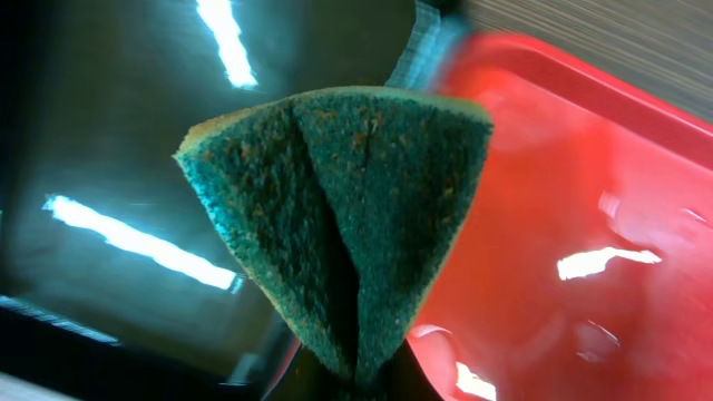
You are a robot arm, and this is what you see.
Point x=149, y=344 sits 22.7 cm from the camera.
Point x=375, y=293 sits 7.1 cm from the camera.
Point x=213, y=307 sits 22.0 cm from the camera.
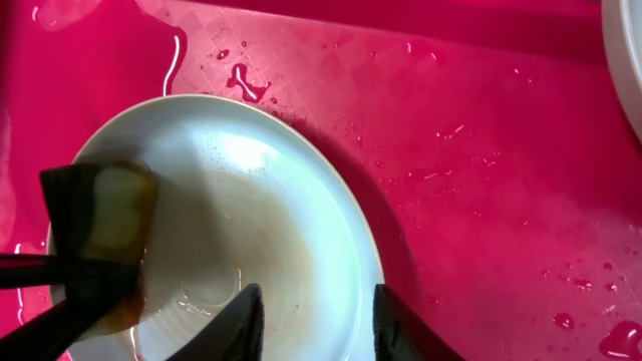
Point x=541, y=152 sits 12.9 cm from the camera.
Point x=247, y=86 sits 16.1 cm from the camera.
Point x=305, y=181 sits 15.3 cm from the camera.
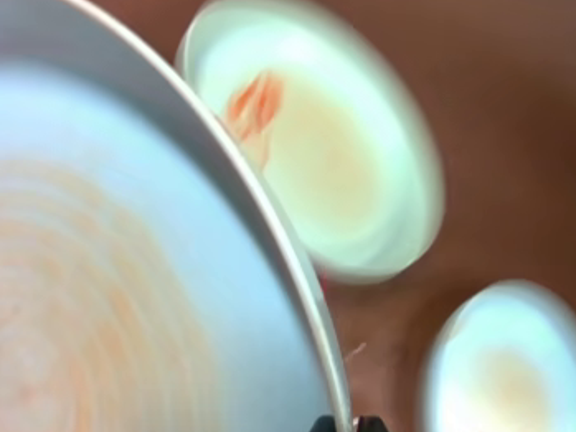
Point x=484, y=286 sits 39.8 cm from the camera.
Point x=495, y=37 sits 52.1 cm from the camera.
Point x=299, y=160 sits 34.4 cm from the camera.
